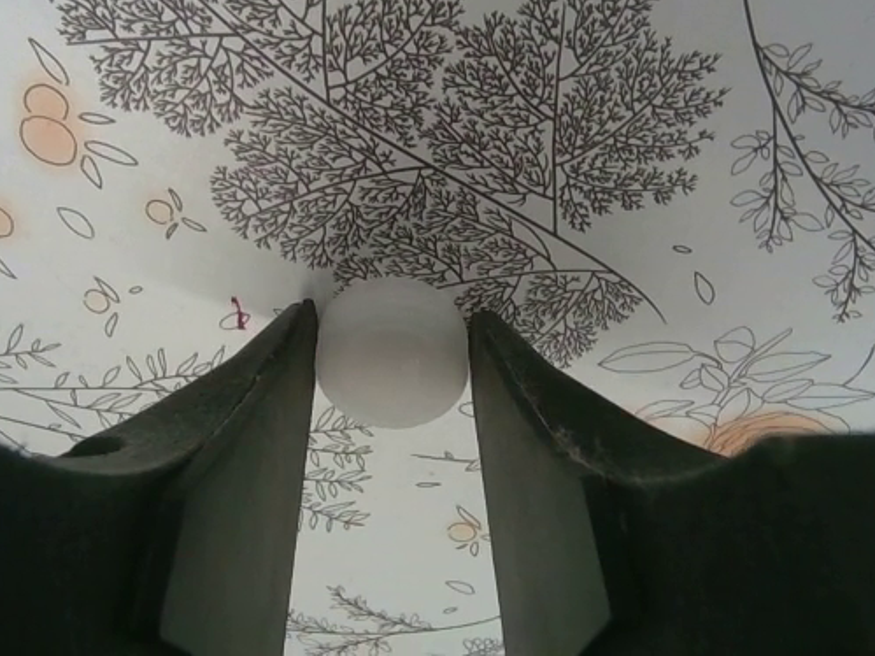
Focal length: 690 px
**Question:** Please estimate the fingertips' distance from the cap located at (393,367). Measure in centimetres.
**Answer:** 1.2 centimetres.

